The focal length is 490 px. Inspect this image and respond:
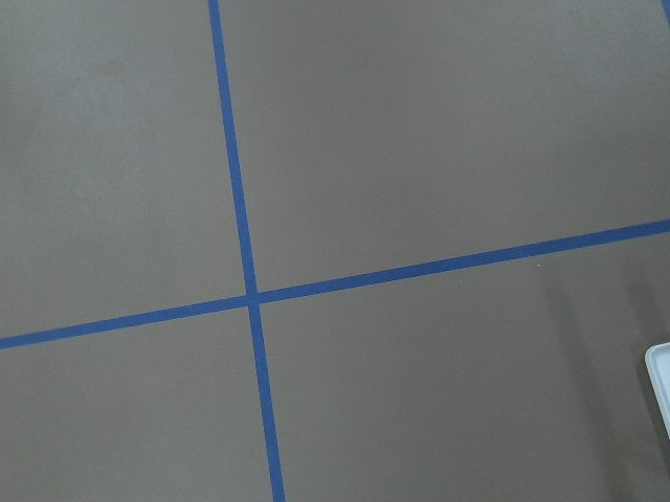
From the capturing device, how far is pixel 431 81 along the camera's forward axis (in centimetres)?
43.4

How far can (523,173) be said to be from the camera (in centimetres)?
41.2

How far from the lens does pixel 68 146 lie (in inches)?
18.74

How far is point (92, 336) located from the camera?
0.444 m

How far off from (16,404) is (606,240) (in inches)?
21.14

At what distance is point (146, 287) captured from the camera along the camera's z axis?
44.4 centimetres

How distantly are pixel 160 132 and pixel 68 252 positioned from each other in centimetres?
14.3

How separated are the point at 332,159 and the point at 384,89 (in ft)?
0.260

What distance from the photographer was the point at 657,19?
16.32 inches

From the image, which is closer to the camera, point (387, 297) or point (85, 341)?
point (387, 297)

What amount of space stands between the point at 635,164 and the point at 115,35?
498 mm

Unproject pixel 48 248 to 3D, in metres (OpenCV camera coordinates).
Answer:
(-0.273, -0.005, 0.463)

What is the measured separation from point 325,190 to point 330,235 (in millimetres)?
41

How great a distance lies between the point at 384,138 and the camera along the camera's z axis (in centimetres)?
43.3

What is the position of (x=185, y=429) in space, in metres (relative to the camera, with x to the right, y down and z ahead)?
(-0.129, 0.152, 0.420)

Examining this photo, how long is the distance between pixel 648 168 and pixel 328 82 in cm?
28.2

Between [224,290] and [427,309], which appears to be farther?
[224,290]

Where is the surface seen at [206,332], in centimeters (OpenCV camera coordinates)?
(-11.4, 6.9, 43.0)

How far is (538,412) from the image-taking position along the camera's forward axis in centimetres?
38.4

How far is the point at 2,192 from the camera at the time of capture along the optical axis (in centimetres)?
47.9
